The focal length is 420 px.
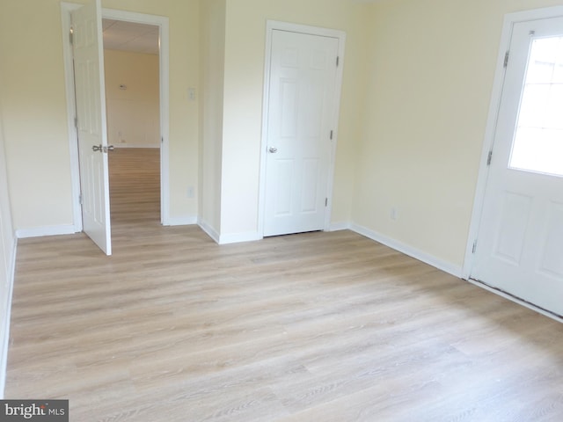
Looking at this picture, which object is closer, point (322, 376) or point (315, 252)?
point (322, 376)

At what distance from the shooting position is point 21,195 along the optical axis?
3.98 metres

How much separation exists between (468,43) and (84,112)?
3.43m

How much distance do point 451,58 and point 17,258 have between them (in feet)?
13.4

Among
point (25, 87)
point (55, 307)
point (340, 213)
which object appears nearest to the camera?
point (55, 307)

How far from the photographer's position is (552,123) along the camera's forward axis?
290cm

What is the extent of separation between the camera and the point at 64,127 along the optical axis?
4.04 metres

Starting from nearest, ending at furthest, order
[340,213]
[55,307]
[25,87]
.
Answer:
[55,307], [25,87], [340,213]

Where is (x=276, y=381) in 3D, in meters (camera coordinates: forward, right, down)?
(2.14, -0.02, 0.88)

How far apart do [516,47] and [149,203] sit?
14.8ft

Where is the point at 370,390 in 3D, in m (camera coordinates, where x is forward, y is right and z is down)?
(2.10, 0.45, 0.91)

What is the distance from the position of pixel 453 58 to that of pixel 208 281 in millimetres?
2776

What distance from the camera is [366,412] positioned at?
1.94m

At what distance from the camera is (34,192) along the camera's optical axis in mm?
4039

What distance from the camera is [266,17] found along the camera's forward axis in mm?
3887

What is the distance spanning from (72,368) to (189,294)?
1.02 meters

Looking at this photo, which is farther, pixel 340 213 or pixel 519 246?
pixel 340 213

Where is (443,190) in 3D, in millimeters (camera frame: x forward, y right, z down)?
(3713, 1450, -185)

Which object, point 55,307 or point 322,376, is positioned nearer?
point 322,376

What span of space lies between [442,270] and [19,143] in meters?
4.08

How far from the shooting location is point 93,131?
12.0 ft

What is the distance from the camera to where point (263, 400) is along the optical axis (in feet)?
6.56

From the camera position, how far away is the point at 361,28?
443 centimetres
